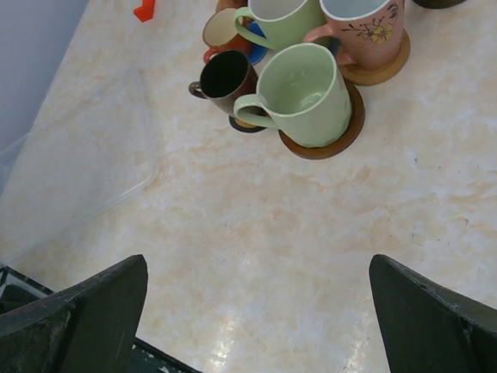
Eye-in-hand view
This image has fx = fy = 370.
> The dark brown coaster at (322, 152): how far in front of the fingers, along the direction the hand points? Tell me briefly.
Around 10.2 inches forward.
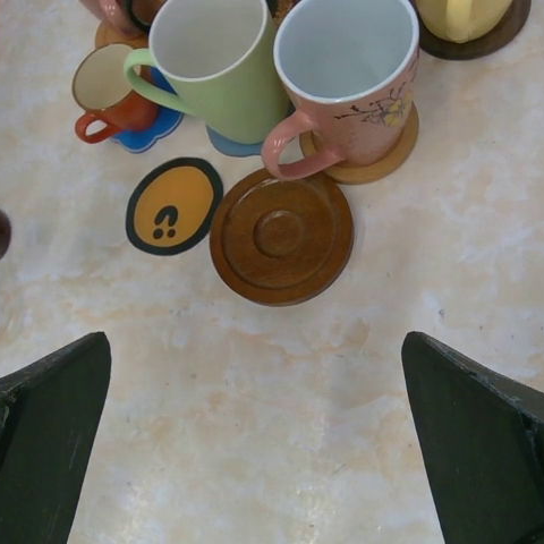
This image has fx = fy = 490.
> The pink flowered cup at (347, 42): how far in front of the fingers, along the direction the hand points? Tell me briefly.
Around 9.4 inches forward.
